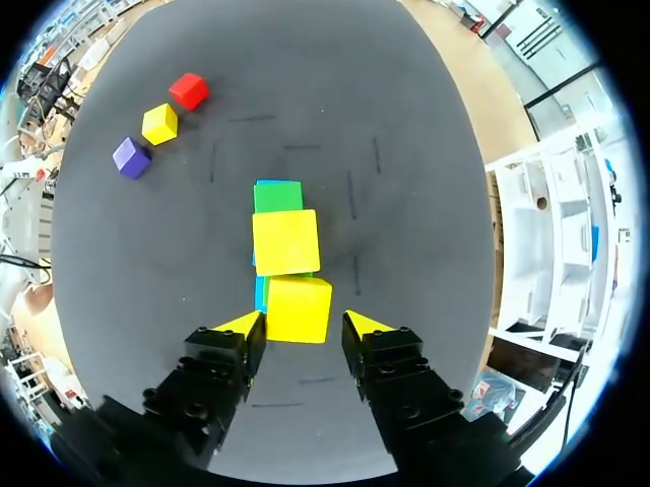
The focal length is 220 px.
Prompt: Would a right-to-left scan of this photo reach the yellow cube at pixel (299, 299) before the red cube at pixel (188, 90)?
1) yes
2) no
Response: 1

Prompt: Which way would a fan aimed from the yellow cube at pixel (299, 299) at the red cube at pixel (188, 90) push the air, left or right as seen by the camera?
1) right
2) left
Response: 2

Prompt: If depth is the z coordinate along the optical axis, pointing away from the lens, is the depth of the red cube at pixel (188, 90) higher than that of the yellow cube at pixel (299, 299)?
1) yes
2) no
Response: 1

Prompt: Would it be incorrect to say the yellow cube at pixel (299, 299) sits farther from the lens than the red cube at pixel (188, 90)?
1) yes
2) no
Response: 1

